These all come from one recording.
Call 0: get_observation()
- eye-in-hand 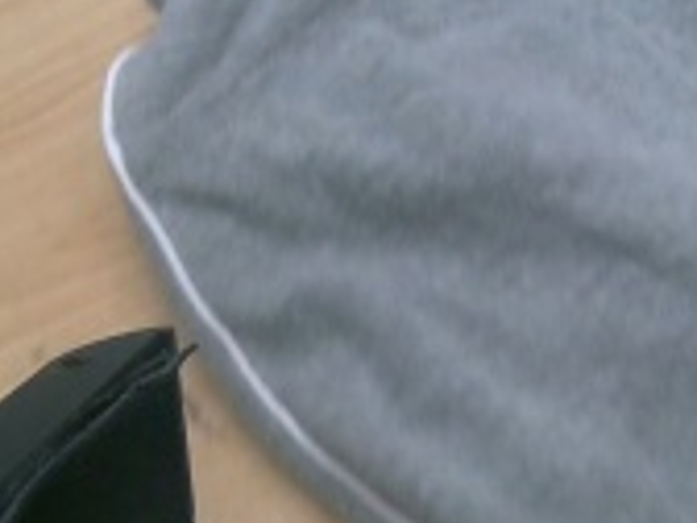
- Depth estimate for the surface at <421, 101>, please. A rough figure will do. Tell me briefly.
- 19 cm, roughly.
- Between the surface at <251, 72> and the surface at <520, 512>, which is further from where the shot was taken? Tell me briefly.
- The surface at <251, 72> is further away.
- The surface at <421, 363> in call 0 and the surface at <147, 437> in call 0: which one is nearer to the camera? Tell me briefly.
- The surface at <147, 437> in call 0 is closest.
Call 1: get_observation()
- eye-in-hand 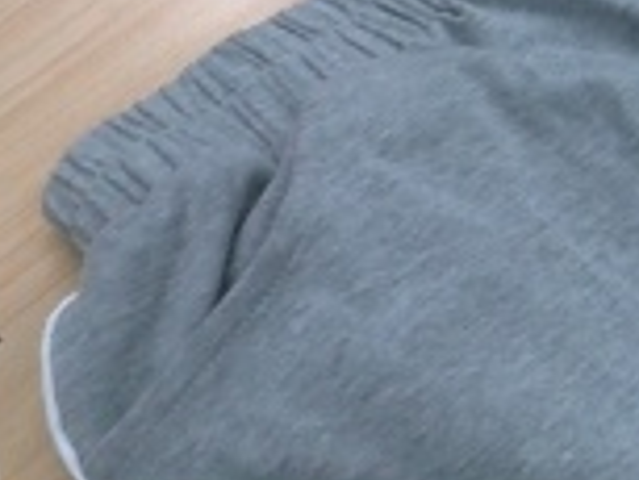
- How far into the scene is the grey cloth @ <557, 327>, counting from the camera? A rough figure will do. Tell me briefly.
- Estimated at 20 cm.
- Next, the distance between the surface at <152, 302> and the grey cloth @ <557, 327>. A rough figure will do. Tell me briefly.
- Just about 9 cm.
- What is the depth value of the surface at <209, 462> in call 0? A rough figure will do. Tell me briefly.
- The depth is 19 cm.
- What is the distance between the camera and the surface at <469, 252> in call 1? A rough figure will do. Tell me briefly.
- It's 21 cm away.
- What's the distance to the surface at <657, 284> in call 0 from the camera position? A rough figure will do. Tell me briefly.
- Somewhere near 17 cm.
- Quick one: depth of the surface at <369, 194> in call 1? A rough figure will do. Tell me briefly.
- 21 cm or so.
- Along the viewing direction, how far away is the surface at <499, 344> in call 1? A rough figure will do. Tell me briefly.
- Roughly 19 cm.
